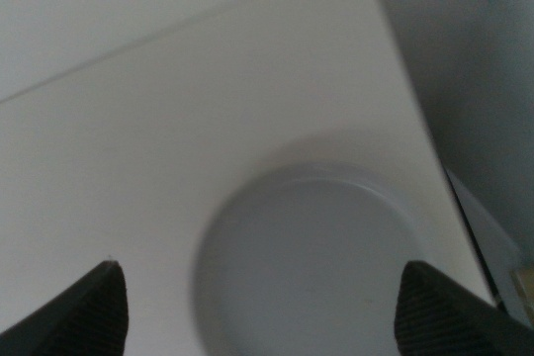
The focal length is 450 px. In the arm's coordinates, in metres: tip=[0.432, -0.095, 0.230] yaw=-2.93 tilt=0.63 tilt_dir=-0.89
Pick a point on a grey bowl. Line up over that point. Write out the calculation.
Grey bowl: pixel (311, 263)
Going straight down, the gripper lands at: (342, 277)
Offset right in the picture: about -0.023 m
Offset up in the picture: about 0.010 m
Picture right, in the arm's axes = (cos(yaw), sin(yaw)) = (cos(-2.93), sin(-2.93)) = (-0.978, -0.210)
Picture up, in the arm's axes = (-sin(yaw), cos(yaw)) = (0.210, -0.978)
Move = offset right * picture right + offset up * picture up = -0.023 * (-0.978, -0.210) + 0.010 * (0.210, -0.978) = (0.025, -0.005) m
New position = tip + move = (0.432, -0.095) + (0.025, -0.005) = (0.457, -0.100) m
Length of the move = sqrt(0.025^2 + (-0.005)^2) = 0.025 m
Lined up to begin with (within 0.02 m)? 0.025 >= 0.02, so no
